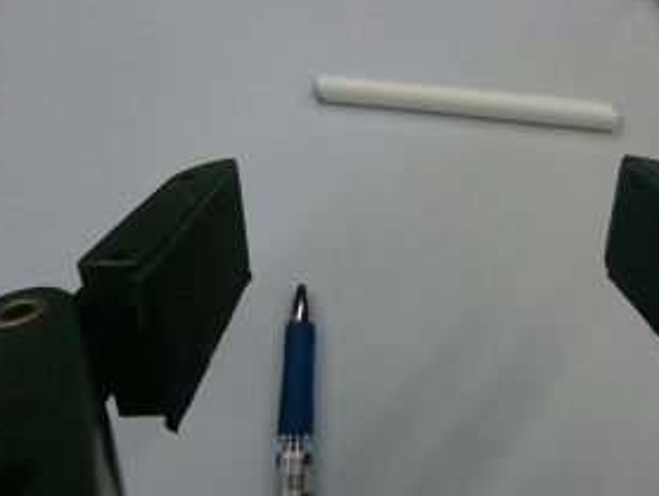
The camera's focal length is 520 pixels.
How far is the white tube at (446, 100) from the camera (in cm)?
24.6
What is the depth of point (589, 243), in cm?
21.5
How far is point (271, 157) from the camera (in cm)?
24.1
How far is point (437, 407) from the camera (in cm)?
18.1
